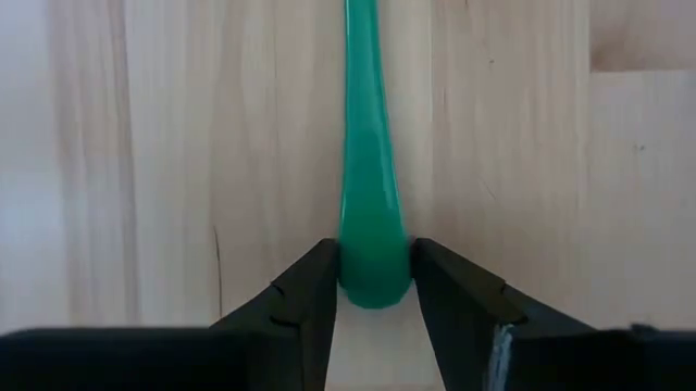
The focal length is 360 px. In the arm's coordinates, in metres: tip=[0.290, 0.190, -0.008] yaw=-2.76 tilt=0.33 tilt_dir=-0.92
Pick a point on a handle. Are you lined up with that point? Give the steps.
Handle: pixel (373, 250)
Going straight down, the gripper lands at: (381, 254)
Error right in the image ≈ -0.002 m
Error up in the image ≈ 0.004 m
Image right, in the arm's axes = (cos(yaw), sin(yaw)) = (cos(-2.76), sin(-2.76)) = (-0.928, -0.372)
Image up, in the arm's axes = (-sin(yaw), cos(yaw)) = (0.372, -0.928)
Move = error right × image right + error up × image up = -0.002 × (-0.928, -0.372) + 0.004 × (0.372, -0.928) = (0.003, -0.003) m
Goal = tip + move = (0.290, 0.190) + (0.003, -0.003) = (0.293, 0.187) m
Distance to move = √(0.003² + (-0.003)²) = 0.004 m
Lined up (within 0.02 m)? 0.004 < 0.02, so yes
